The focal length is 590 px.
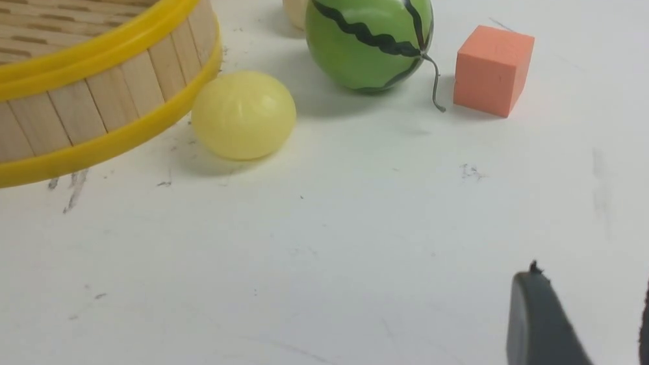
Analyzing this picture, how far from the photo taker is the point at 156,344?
27.0 cm

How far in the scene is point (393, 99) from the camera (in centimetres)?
38.4

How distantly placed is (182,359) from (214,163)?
0.410 ft

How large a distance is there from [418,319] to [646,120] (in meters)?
0.204

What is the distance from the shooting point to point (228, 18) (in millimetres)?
468

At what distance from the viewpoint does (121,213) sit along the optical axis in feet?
1.078

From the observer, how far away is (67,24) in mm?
396

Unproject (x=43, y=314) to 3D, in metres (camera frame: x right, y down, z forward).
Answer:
(-0.130, 0.061, 0.285)

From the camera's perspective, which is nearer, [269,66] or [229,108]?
[229,108]

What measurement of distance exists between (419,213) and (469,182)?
3.7cm

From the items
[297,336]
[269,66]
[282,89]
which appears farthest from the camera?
[269,66]

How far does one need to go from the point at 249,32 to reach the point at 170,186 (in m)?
0.162

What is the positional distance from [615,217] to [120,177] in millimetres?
275

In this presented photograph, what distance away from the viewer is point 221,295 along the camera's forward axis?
0.287m

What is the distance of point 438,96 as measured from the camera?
0.383 meters

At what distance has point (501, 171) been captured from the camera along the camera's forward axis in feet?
1.091

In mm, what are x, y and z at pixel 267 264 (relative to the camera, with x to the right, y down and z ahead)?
(-28, 41, 298)

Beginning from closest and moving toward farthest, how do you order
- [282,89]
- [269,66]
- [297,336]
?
[297,336] → [282,89] → [269,66]

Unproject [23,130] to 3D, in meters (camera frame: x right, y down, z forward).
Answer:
(-0.157, -0.027, 0.321)

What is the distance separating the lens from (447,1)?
0.467 meters

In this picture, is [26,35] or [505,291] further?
[26,35]

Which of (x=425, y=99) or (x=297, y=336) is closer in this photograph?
(x=297, y=336)

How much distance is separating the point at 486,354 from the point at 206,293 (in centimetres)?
13.3
